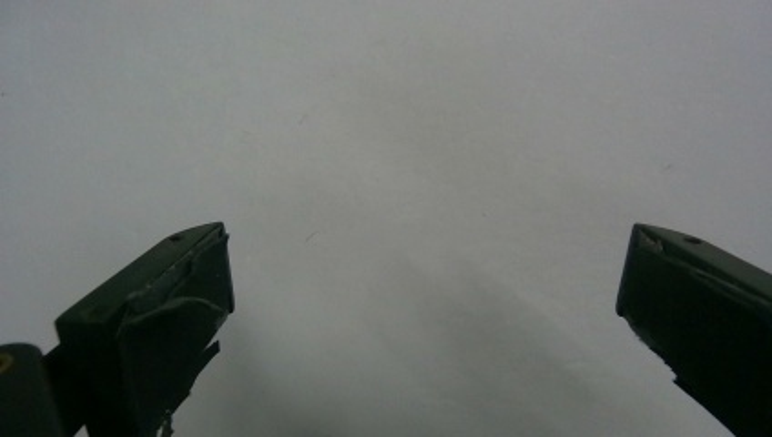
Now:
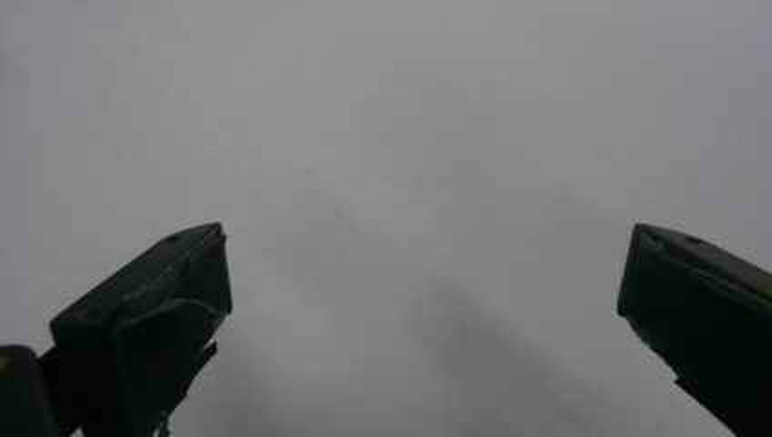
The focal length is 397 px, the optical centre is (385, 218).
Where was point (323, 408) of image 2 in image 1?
[313, 368]
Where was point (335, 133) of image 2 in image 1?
[336, 75]
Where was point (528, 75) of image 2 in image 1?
[551, 22]
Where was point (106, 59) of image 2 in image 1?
out of view
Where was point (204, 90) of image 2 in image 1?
[190, 19]
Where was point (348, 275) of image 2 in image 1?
[345, 230]
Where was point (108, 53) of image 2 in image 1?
out of view
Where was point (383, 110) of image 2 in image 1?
[389, 52]
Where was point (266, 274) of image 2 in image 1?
[256, 224]
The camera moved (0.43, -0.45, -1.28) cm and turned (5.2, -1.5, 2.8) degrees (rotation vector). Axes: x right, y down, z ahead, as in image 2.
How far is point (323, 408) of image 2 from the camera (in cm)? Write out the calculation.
In image 1: (313, 368)
Lens distortion: small
With the camera's turn undone = (313, 368) rotated by (-5.2, 1.5, -2.8) degrees = (330, 413)
Parallax in x = 330 - 323 = 7 px, too small to triangulate
Depth by eye ≈ 14.1 cm
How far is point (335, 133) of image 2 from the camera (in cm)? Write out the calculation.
In image 1: (336, 75)
Lens distortion: small
With the camera's turn undone = (336, 75) rotated by (-5.2, 1.5, -2.8) degrees = (342, 117)
Parallax in y = 117 - 133 = -16 px
Pixels from centre = 117 - 218 = -101 px
Depth = (focal length · move down - pixels from centre · move ahead) / parallax = (397 · (-0.45) - (-101) · (-1.28)) / (-16) = (-178.65 - 129.28) / (-16) = -307.93 / (-16) = 19.2 cm
